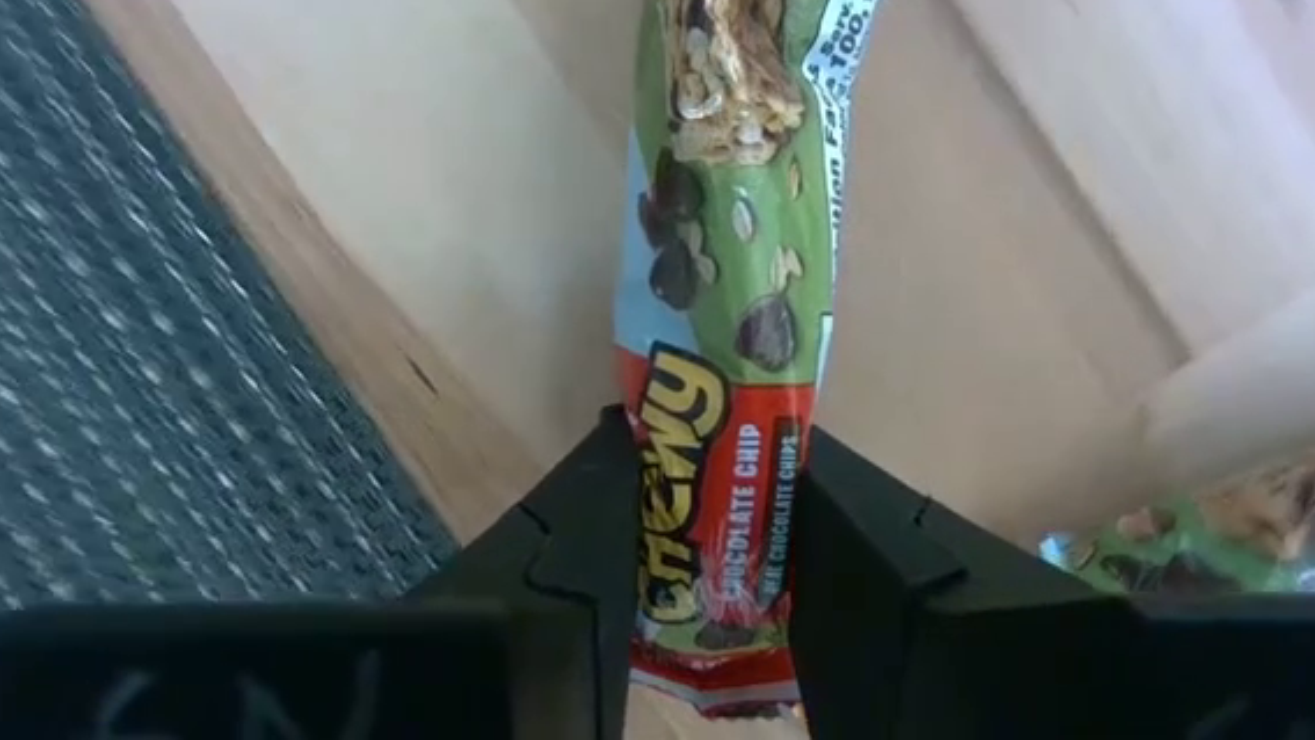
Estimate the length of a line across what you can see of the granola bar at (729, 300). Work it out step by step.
Actual span ~ 2.4 cm
Endpoints: (617, 285), (833, 314)
Span in pixels = sqrt((833 - 617)**2 + (314 - 285)**2) = 218 px
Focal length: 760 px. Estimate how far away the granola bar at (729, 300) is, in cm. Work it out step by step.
Distance from the camera = focal length * actual span / span in pixels = 760 * 2.4 / 218 = 8.4 cm
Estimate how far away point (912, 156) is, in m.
0.114
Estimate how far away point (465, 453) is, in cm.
12.1
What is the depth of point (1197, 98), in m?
0.111
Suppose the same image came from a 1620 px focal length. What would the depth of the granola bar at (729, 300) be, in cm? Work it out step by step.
Distance from the camera = focal length * actual span / span in pixels = 1620 * 2.4 / 218 = 17.8 cm
